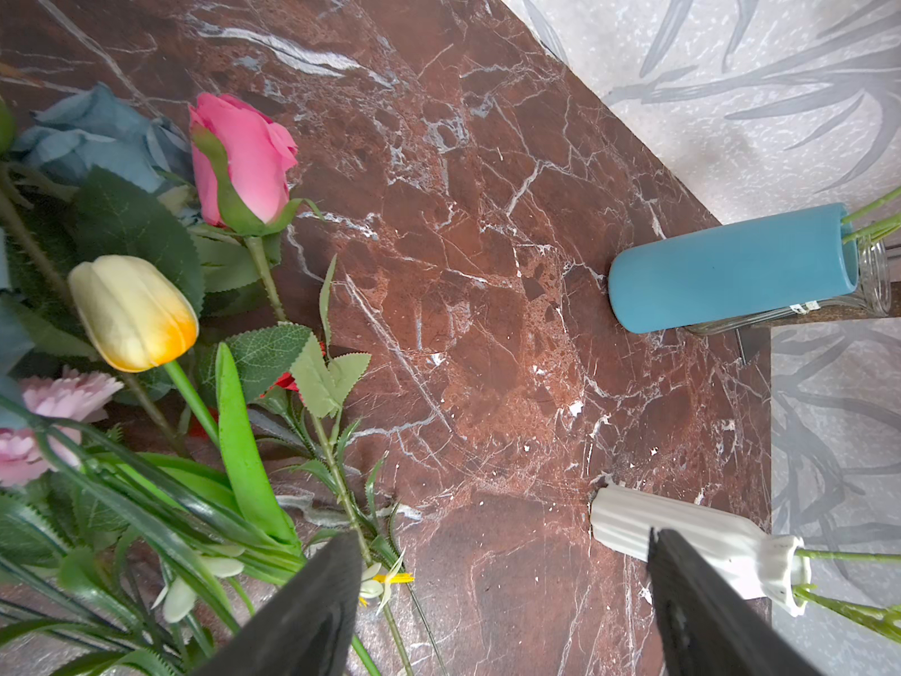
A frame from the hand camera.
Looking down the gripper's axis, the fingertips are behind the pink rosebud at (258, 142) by 13.5 cm.
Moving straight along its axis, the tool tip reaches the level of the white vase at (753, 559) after 13.0 cm.
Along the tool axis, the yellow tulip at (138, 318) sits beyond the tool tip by 7.3 cm.
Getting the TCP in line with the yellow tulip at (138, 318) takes 14.5 cm left and 2.7 cm up.
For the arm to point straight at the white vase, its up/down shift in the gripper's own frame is 19.6 cm down.
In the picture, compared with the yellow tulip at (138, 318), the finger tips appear lower.
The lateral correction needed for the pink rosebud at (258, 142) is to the left.
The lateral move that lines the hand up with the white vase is 19.7 cm right.
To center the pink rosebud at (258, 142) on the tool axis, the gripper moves 11.6 cm left and 8.4 cm up.
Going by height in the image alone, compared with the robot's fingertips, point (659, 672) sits lower.
